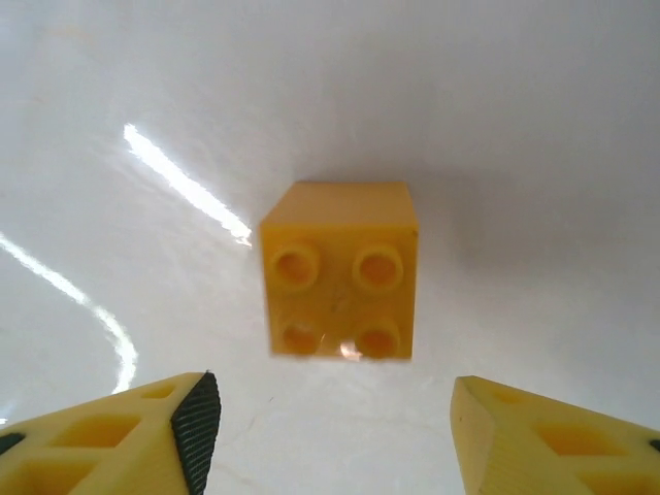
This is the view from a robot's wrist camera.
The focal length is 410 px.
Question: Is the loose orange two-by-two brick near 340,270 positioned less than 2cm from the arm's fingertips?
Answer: No.

